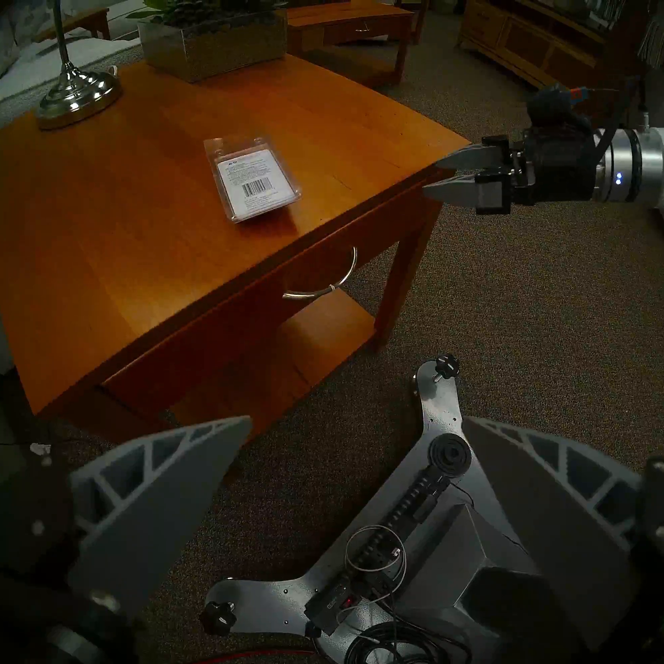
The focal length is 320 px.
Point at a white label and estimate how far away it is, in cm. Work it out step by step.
Pixel: (257, 185)
Opposite edges: (226, 192), (282, 173)
Size in pixels = sqrt((282 - 226)**2 + (192 - 173)**2) = 59 px
Physical size ~ 5.7 cm
Distance from the camera = focal length * physical size / size in pixels = 320 * 5.7 / 59 = 30.9 cm
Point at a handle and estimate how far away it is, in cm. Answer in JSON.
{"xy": [289, 294], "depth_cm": 34.0}
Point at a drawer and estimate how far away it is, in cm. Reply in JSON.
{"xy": [156, 381], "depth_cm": 27.1}
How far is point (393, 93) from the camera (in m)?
1.816
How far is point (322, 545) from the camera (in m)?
0.680
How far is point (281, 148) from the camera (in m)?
0.363
